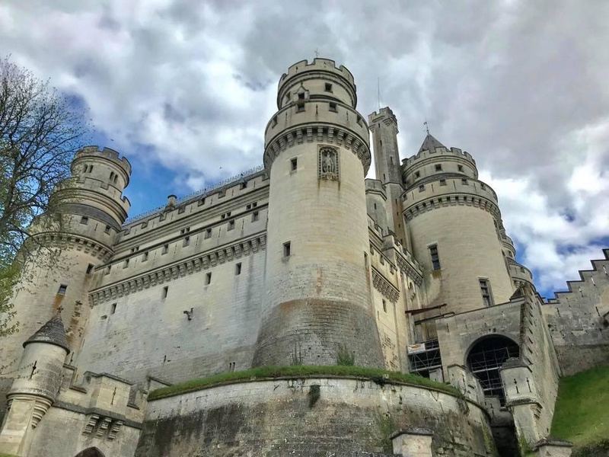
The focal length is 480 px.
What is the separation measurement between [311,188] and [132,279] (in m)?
14.6

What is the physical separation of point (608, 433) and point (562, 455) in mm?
2296

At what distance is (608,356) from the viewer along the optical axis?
90.1 feet

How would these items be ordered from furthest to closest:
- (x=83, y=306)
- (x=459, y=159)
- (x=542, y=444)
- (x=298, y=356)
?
(x=459, y=159) > (x=83, y=306) > (x=298, y=356) > (x=542, y=444)

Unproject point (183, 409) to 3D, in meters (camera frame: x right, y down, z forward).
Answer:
(-4.45, 6.62, 17.59)

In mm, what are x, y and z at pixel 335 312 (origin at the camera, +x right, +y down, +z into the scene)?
(1321, 3605, 20578)

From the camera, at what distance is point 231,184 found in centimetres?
3572

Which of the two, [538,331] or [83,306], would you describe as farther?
[83,306]

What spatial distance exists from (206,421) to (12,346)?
1948cm

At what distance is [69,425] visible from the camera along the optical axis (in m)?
16.5

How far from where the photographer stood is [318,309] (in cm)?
2048

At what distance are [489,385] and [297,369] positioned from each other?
1461cm

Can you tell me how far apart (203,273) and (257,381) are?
12896 mm

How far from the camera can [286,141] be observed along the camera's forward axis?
2641 centimetres

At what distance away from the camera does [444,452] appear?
16.1 meters

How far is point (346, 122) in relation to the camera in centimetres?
2673

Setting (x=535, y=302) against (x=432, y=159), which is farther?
(x=432, y=159)

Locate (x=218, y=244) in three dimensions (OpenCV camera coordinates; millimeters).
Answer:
(-5094, 974, 28562)

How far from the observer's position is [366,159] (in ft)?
91.9

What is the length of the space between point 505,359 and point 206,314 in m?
16.6

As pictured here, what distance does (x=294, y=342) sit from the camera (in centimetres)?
1962

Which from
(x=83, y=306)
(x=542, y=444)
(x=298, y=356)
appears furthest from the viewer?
(x=83, y=306)

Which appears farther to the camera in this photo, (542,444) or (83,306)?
(83,306)
